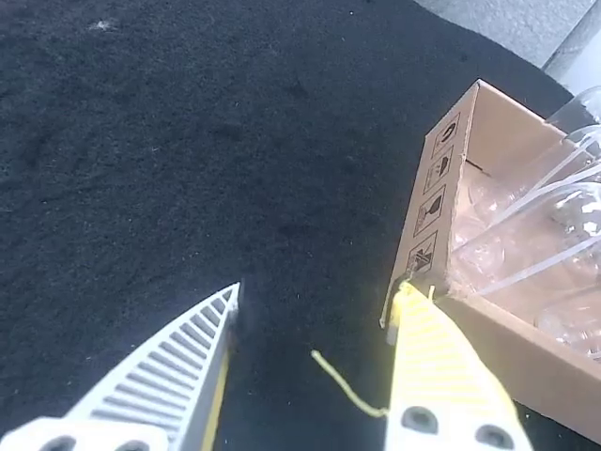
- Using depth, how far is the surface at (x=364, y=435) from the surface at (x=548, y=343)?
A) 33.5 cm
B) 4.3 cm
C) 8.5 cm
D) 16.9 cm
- C
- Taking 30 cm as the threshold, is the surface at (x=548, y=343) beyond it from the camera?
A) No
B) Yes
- A
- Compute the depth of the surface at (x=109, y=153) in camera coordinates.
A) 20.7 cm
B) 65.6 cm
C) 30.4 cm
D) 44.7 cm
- A
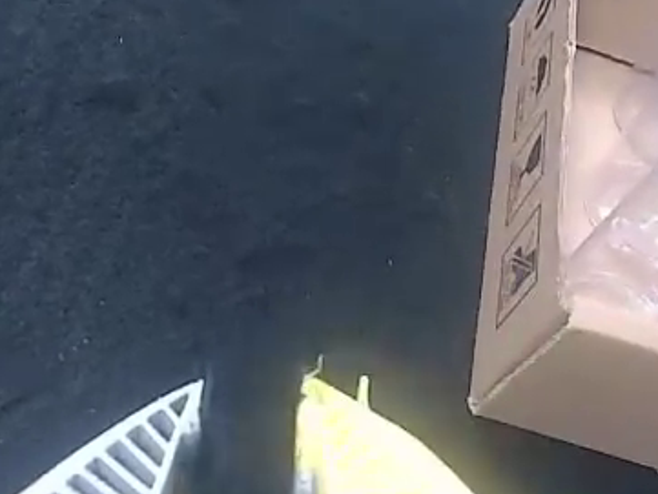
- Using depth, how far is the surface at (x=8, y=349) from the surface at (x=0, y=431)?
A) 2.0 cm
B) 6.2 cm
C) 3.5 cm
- A
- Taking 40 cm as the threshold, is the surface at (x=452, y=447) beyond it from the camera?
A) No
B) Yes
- A
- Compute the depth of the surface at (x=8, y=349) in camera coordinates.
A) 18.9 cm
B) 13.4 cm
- A
